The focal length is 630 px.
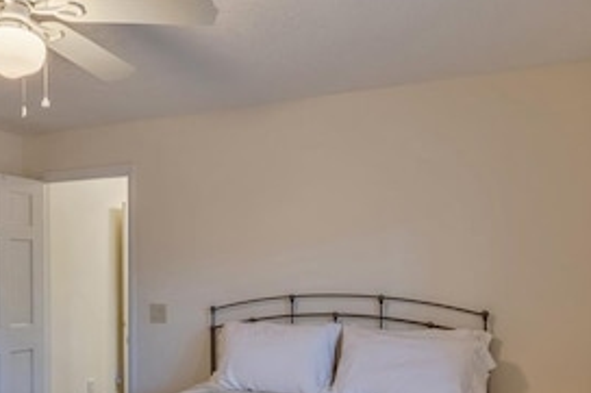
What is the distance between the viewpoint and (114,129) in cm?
420

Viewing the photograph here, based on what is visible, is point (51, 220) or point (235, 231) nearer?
point (235, 231)

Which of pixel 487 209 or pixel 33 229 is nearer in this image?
pixel 487 209

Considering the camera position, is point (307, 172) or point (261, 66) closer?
point (261, 66)

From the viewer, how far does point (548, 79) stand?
11.4 feet

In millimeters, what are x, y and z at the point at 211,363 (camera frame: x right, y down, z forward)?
(-528, 1043, 3796)

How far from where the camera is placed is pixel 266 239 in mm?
3814

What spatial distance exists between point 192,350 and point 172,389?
0.30m

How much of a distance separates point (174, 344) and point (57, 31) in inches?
93.8

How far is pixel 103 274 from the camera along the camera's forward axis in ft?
17.2

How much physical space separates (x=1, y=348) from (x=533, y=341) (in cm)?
308

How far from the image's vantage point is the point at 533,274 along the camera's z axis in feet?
11.1

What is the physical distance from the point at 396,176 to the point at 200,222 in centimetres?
120

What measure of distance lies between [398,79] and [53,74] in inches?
70.7

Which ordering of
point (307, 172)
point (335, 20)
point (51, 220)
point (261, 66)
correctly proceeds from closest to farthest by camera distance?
point (335, 20), point (261, 66), point (307, 172), point (51, 220)

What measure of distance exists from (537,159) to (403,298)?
0.94m

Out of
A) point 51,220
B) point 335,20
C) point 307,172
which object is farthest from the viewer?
point 51,220

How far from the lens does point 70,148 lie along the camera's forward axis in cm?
432

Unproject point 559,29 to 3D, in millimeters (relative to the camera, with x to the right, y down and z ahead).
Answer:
(1046, -662, 2976)

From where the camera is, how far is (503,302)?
3.40 meters

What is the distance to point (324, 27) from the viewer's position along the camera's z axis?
2769mm

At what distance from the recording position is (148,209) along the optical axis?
406cm

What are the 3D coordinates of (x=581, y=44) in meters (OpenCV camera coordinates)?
(1.21, -0.64, 3.18)
